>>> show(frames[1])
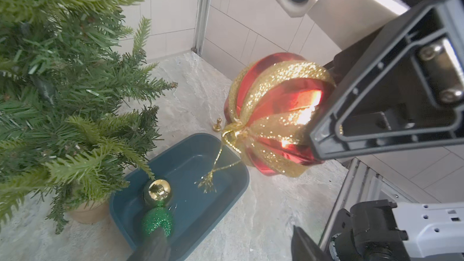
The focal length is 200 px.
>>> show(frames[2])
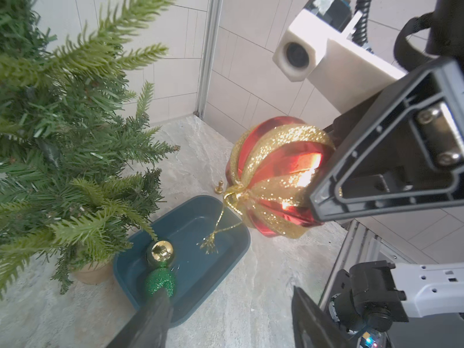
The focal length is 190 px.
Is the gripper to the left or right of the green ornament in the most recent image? Right
